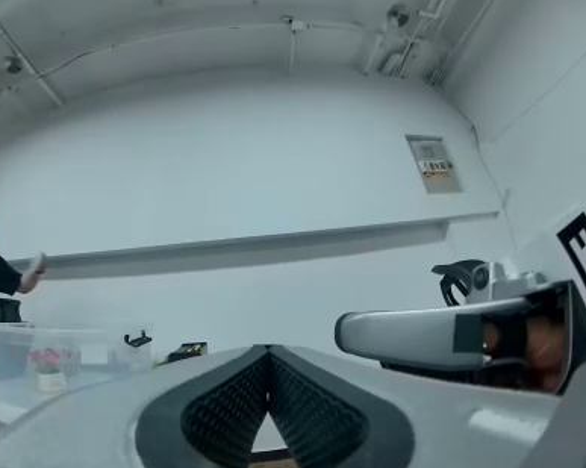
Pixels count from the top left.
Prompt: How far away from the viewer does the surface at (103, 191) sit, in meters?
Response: 1.32m

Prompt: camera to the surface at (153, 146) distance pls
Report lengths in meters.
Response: 1.47m

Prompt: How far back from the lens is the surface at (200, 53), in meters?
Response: 1.58m

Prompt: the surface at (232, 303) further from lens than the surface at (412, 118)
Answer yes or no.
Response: no

